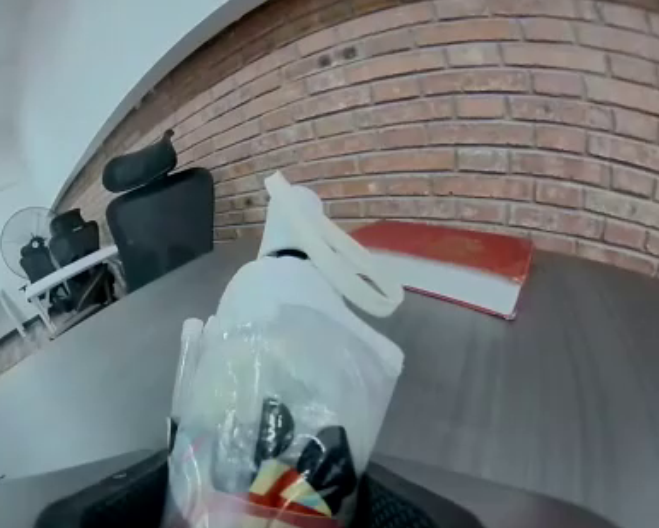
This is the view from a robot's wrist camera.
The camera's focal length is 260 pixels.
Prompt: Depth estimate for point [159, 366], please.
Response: 24.8 centimeters

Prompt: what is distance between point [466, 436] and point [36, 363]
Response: 62.9 centimeters

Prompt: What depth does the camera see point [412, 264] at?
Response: 35.6 centimeters

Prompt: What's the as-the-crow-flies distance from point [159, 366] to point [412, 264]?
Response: 35.2 centimeters

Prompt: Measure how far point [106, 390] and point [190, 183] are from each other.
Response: 76.4 centimeters

